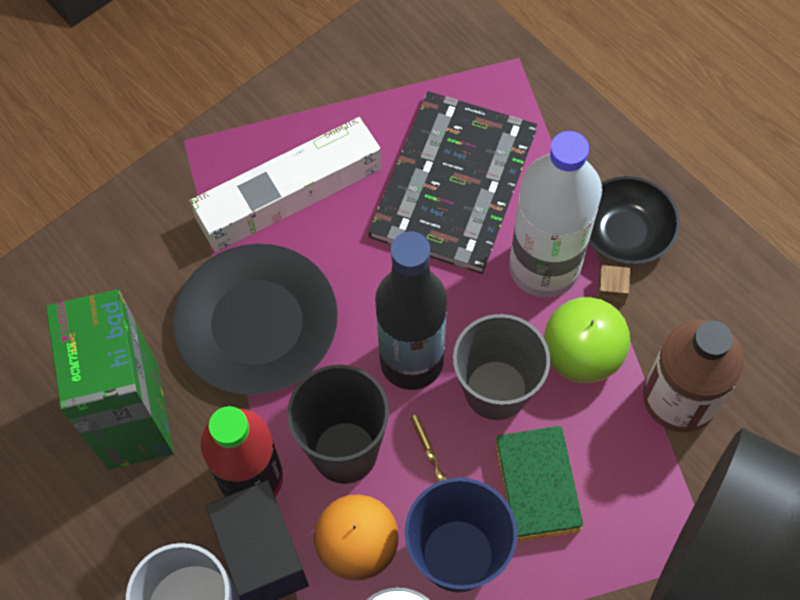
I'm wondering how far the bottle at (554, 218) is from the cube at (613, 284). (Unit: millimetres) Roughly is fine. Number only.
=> 146
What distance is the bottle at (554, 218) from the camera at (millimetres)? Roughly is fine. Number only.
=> 1044
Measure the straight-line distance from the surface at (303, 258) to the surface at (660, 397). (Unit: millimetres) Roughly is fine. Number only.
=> 359
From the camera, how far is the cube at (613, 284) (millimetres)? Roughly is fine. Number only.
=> 1159
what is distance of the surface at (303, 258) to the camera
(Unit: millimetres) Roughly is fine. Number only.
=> 1187
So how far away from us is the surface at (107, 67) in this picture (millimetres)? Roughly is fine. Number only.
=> 2365
